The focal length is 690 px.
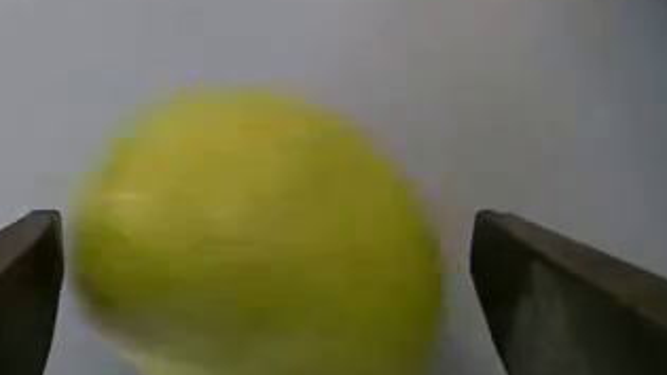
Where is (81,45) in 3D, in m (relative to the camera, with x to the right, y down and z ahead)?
(-0.064, -0.036, 0.163)

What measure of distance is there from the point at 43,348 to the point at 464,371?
0.077 m

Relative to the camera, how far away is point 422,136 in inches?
6.17

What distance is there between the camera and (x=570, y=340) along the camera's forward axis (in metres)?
0.090

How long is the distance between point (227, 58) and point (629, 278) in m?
0.105

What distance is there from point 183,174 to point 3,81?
9.5cm

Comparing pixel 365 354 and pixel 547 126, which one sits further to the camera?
pixel 547 126

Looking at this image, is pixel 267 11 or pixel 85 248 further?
pixel 267 11

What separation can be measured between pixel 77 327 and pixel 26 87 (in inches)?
2.45

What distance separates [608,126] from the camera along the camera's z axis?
16.0 cm

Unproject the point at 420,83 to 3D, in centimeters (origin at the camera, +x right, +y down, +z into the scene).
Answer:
(1.9, -2.4, 16.3)

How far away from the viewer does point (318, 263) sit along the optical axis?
9.2cm

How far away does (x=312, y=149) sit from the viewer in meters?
0.096

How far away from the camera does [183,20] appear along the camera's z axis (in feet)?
0.553

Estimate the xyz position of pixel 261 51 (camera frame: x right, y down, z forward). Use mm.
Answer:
(-18, -33, 165)

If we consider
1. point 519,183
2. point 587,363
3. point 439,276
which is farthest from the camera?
point 519,183

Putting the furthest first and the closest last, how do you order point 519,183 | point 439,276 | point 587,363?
point 519,183 → point 439,276 → point 587,363

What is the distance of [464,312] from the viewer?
14.0cm

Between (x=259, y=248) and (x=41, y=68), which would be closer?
(x=259, y=248)

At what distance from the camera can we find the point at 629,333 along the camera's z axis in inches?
3.16

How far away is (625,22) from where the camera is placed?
173 mm

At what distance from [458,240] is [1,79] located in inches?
4.47

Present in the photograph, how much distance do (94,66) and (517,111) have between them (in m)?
0.100
